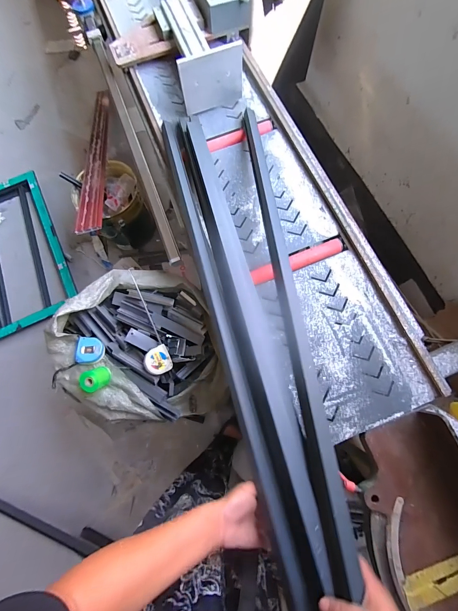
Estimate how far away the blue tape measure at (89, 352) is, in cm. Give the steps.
Edge pixels: (75, 351), (105, 351)
True size ≈ 7.9 cm
Size in the image = 105 - 75 = 30 px
Focal length ≈ 290 px
Depth = focal length * true size / size in the image = 290 * 7.9 / 30 = 76.4 cm
